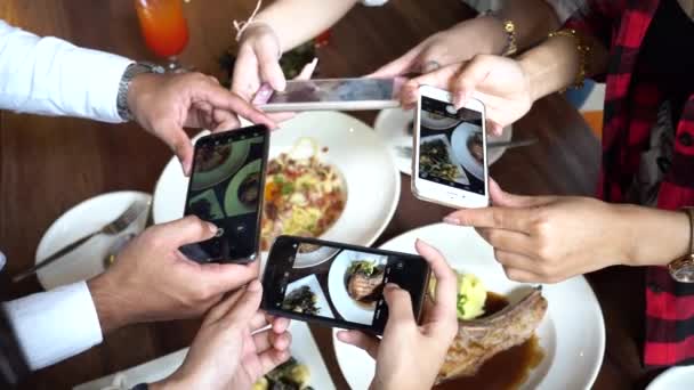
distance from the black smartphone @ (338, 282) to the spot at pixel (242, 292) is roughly 8.4 centimeters
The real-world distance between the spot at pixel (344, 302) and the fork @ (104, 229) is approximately 29.3 centimeters.
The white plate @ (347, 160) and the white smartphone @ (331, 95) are 10.7 centimeters apart.
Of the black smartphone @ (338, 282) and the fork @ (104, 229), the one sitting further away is the fork.
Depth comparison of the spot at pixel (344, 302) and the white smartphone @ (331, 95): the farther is the white smartphone @ (331, 95).
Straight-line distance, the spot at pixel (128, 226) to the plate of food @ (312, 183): 20.7 centimeters.
